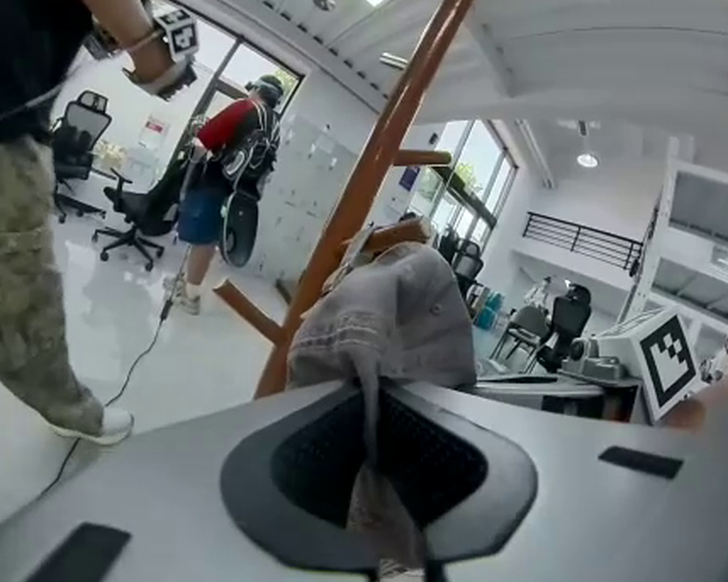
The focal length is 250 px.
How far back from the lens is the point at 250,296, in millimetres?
I'd estimate 2354 mm.

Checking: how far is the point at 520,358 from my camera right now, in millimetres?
Estimated at 3330 mm.

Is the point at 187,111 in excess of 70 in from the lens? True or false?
True

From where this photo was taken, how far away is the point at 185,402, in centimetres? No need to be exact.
That's 100 cm.

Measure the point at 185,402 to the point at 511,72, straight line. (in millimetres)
My estimate is 3332 mm.

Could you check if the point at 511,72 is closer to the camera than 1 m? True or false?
False

